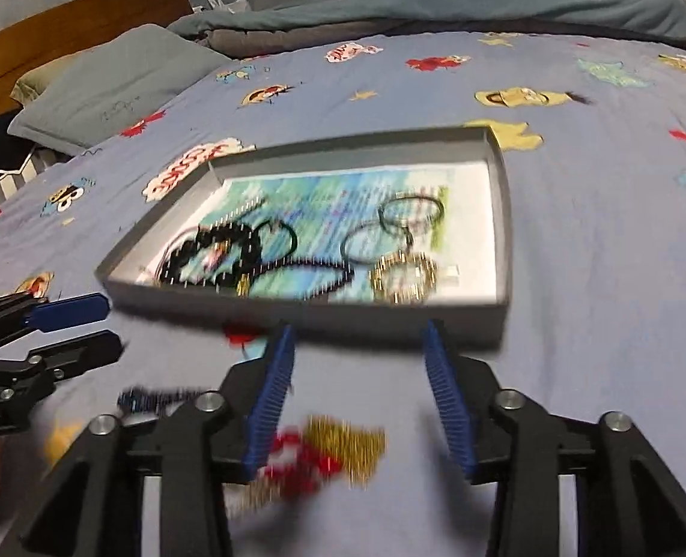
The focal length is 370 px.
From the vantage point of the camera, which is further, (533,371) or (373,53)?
(373,53)

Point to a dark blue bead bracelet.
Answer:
[150, 400]

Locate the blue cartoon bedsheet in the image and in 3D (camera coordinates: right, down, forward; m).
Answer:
[630,359], at (0.135, 0.043, 0.134)

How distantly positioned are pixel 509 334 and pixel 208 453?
151 millimetres

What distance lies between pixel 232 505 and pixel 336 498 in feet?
0.151

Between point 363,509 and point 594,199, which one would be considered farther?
point 594,199

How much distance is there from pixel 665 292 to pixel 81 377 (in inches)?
14.99

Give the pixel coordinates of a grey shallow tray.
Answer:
[501,214]

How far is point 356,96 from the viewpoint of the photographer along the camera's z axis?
1.740ft

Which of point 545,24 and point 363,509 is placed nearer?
point 363,509

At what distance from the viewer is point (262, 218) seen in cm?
31.1

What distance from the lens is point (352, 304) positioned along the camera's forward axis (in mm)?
168

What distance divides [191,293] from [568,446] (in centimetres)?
19.9

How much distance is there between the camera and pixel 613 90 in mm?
369

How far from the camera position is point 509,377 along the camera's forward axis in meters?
0.153

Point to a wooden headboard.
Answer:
(30, 34)

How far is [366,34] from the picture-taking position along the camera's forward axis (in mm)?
939

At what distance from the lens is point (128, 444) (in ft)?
0.215

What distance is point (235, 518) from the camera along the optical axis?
128 millimetres

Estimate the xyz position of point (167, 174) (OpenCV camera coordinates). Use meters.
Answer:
(-0.240, -0.136, 0.450)

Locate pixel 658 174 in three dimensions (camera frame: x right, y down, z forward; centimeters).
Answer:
(26.8, -8.0, 22.0)
